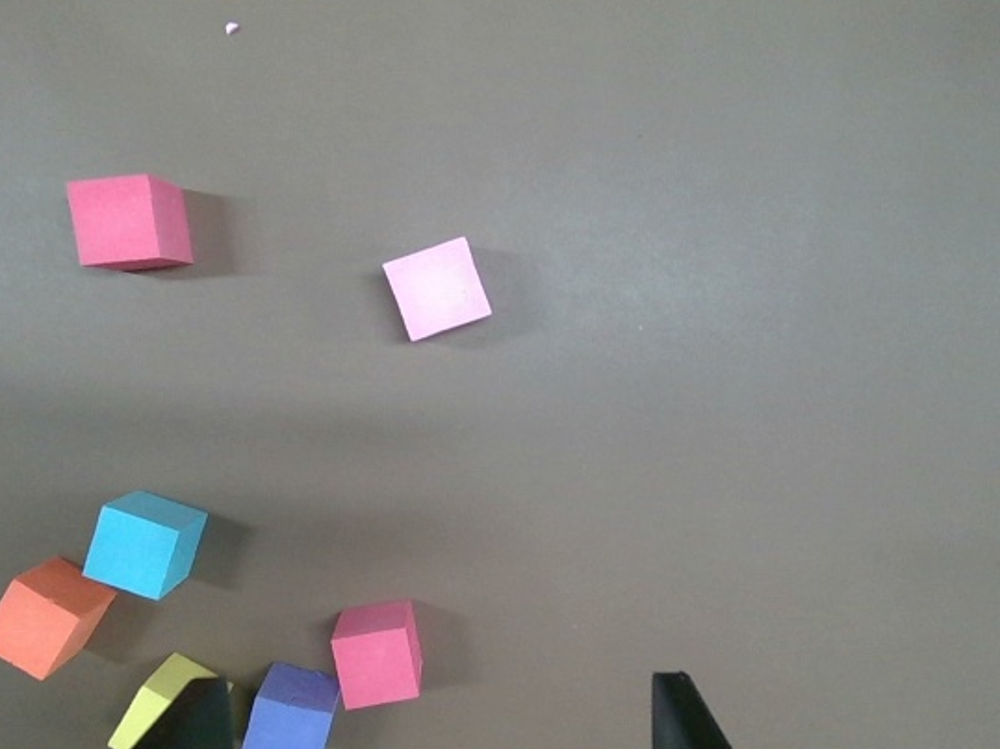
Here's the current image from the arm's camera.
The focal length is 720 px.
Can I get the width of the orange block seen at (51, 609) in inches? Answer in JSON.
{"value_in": 2.7}
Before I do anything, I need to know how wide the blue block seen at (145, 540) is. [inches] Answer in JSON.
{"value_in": 2.9}
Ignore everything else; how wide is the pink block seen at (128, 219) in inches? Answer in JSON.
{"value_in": 3.1}
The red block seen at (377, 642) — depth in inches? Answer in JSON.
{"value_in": 21.7}
